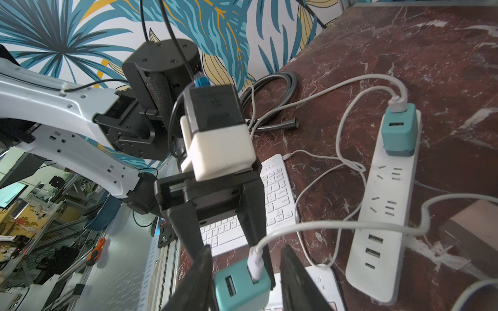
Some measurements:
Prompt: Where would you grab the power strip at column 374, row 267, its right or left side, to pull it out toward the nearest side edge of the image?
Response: right

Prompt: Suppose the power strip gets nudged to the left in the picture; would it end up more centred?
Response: yes

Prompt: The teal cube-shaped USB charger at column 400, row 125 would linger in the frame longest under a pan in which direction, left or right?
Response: right

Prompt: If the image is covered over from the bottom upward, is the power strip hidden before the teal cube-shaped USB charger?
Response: yes

